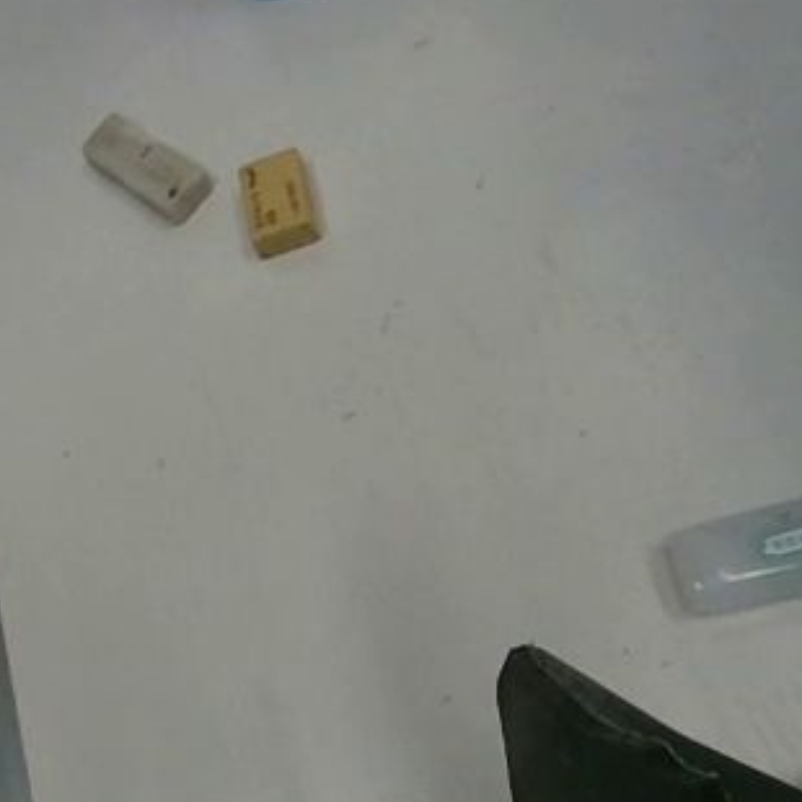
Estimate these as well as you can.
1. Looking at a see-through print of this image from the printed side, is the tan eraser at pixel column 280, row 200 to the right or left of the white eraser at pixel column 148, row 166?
right
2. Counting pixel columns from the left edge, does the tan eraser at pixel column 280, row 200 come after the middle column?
no
